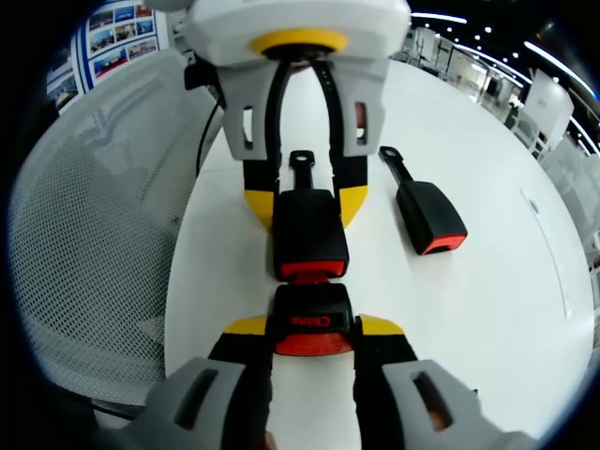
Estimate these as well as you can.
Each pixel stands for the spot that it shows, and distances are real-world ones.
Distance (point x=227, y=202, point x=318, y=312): 5.3 inches
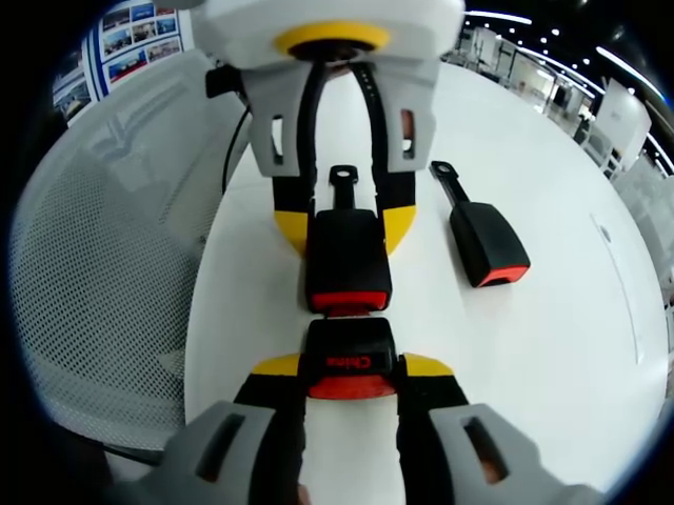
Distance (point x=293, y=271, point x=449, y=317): 4.5 inches
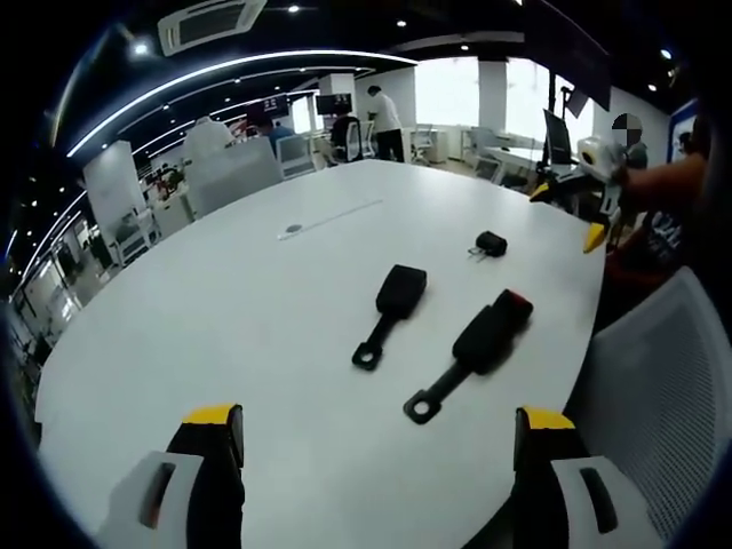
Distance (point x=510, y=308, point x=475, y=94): 183.1 inches
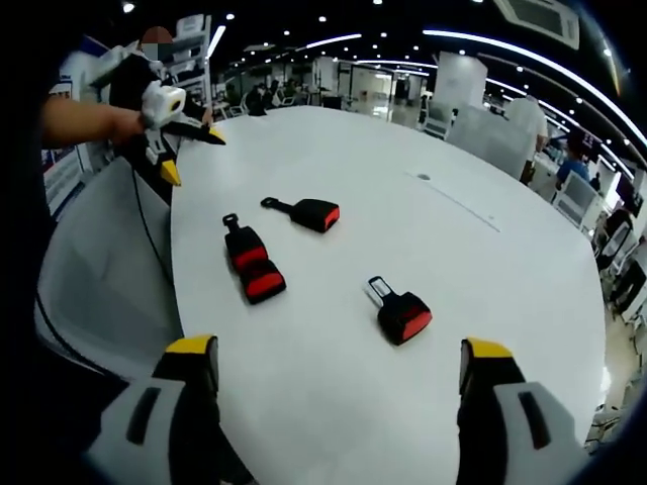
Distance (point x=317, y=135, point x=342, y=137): 3.9 inches
